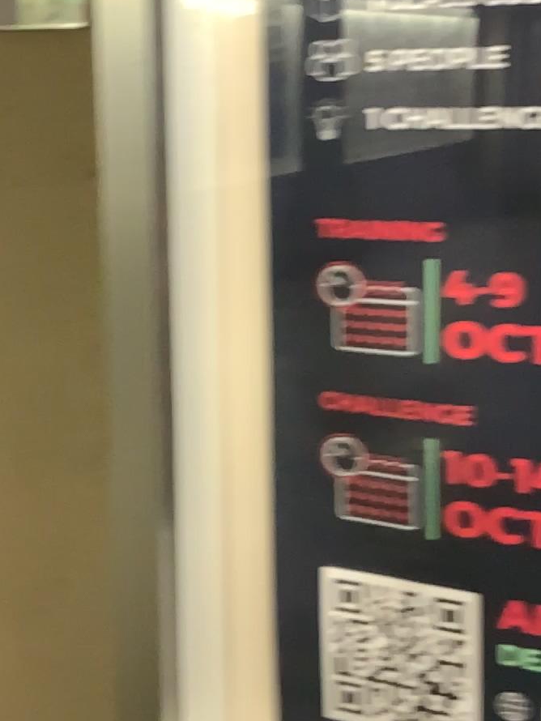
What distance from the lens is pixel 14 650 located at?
1.40 meters

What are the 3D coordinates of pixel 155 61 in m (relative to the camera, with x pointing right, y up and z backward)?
(-0.09, 0.24, -1.01)

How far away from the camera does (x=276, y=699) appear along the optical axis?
122 centimetres

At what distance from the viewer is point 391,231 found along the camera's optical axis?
1.08 metres

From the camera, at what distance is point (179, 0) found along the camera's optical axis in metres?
1.02

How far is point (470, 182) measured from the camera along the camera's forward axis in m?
1.04

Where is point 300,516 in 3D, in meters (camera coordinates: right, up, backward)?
(0.03, -0.14, -1.17)

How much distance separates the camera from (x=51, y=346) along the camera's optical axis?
129cm

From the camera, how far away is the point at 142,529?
1.11 metres

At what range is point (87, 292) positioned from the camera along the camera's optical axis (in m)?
1.22

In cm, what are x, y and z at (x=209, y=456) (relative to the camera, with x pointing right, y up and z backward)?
(-6, -9, -120)

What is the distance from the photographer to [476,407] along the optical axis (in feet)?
3.54

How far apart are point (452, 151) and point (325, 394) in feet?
0.79
